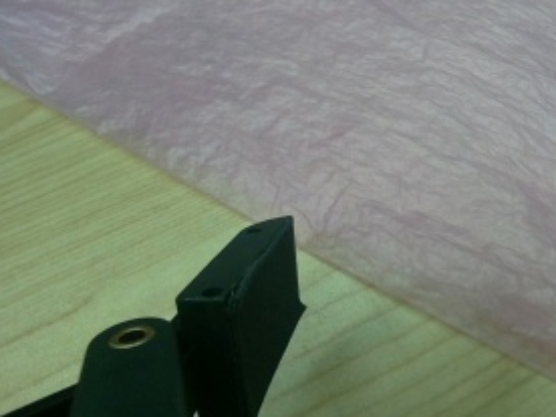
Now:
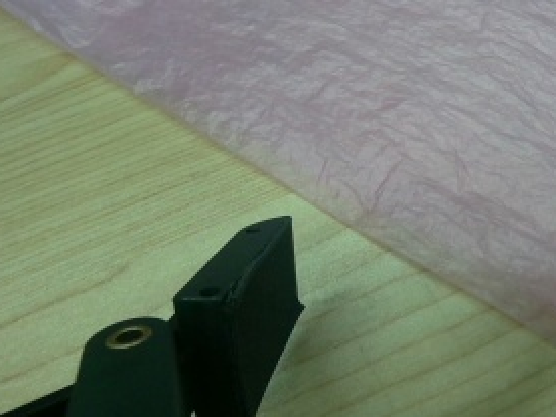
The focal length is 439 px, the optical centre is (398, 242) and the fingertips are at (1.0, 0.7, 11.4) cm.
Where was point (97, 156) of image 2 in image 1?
[63, 195]
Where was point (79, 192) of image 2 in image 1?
[46, 229]
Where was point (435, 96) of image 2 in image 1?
[380, 123]
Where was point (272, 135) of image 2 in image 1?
[228, 168]
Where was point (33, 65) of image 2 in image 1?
[0, 111]
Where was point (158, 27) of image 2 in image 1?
[120, 70]
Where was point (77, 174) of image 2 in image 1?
[44, 212]
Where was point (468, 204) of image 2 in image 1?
[410, 222]
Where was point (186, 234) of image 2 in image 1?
[148, 264]
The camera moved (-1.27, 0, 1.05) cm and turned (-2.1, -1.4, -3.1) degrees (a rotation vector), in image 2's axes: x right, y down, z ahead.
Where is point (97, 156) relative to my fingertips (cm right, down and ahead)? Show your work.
Match in image 1: (63, 195)
Lens distortion: small
Without the rotation = (63, 195) rotated by (2.1, 1.4, 3.1) degrees = (81, 162)
Parallax in x = 81 - 97 = -16 px
Pixels from centre = 81 - 398 = -317 px
Depth = (focal length · move right - pixels from centre · move ahead) / parallax = (439 · (-1.27) - (-317) · 1.05) / (-16) = (-557.53 - (-332.85)) / (-16) = -224.68 / (-16) = 14.0 cm
Right of the camera = (x - centre x) · depth / focal length = (97 - 398) · 14.0 / 439 = -9.6 cm
Down from the camera = (y - centre y) · depth / focal length = (156 - 242) · 14.0 / 439 = -2.7 cm
Offset = (right, down, depth) - fingertips = (-9.6, -2.7, 14.0) - (1.0, 0.7, 11.4) = (-10.6, -3.4, 2.6) cm
Between the fingers? no
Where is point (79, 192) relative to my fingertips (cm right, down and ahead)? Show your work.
Match in image 1: (46, 229)
Lens distortion: small
Without the rotation = (46, 229) rotated by (2.1, 1.4, 3.1) degrees = (64, 195)
Parallax in x = 64 - 79 = -15 px
Pixels from centre = 64 - 398 = -334 px
Depth = (focal length · move right - pixels from centre · move ahead) / parallax = (439 · (-1.27) - (-334) · 1.05) / (-15) = (-557.53 - (-350.7)) / (-15) = -206.83 / (-15) = 13.8 cm
Right of the camera ≈ -10.2 cm
Down from the camera ≈ -1.6 cm
Offset = (right, down, depth) - fingertips = (-10.2, -1.6, 13.8) - (1.0, 0.7, 11.4) = (-11.2, -2.3, 2.4) cm
Between the fingers? no
